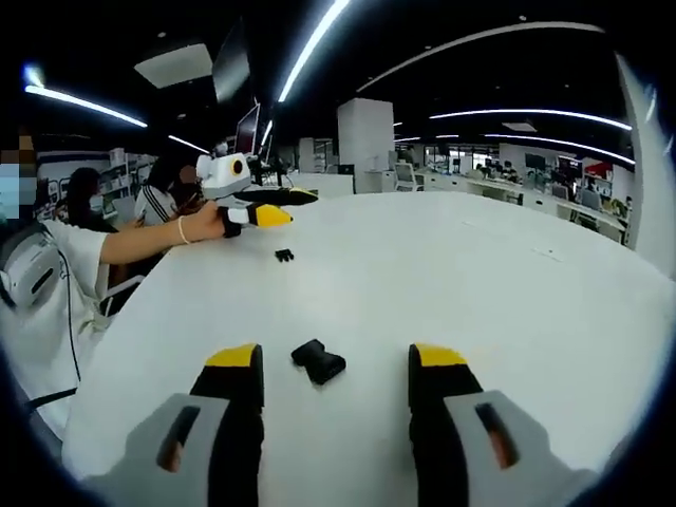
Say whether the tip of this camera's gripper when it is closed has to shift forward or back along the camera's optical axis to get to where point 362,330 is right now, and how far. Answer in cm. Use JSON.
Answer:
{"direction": "forward", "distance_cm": 2.9}

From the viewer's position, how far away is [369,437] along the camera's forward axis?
7.8 centimetres

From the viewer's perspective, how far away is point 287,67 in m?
2.797

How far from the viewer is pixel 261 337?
14.9 cm

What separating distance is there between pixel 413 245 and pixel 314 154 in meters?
5.928

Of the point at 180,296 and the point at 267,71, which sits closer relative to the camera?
the point at 180,296

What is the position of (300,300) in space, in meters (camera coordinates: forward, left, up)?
(0.194, 0.033, -0.043)

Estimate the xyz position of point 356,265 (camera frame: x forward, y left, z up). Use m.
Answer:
(0.259, -0.023, -0.016)

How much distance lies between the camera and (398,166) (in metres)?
3.325

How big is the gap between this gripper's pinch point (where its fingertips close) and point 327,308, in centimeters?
5.8

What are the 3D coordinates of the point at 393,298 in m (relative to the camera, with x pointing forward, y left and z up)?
(0.194, -0.051, -0.042)

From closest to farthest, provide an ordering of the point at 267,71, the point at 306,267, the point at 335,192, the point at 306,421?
the point at 306,421, the point at 306,267, the point at 335,192, the point at 267,71

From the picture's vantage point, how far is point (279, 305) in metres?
0.188

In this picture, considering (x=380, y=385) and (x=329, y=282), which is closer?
(x=380, y=385)

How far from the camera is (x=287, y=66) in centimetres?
277.3

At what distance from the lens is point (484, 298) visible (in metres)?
0.180

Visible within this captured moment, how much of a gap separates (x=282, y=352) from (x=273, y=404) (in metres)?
0.041

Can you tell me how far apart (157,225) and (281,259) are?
30.5 cm

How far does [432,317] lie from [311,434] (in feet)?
0.420

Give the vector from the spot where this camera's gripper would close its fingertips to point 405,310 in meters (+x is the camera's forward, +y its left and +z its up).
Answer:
(0.049, -0.046, 0.007)

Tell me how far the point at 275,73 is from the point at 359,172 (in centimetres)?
281.8

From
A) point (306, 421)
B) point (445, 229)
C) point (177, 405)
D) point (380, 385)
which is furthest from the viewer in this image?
point (445, 229)

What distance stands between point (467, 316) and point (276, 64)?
167.79 inches

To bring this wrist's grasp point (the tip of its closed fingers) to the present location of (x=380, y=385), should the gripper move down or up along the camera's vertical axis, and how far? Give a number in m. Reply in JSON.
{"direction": "down", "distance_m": 0.021}

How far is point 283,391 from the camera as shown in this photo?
10.6cm

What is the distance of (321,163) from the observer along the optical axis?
5675 mm

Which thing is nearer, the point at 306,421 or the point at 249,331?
the point at 306,421
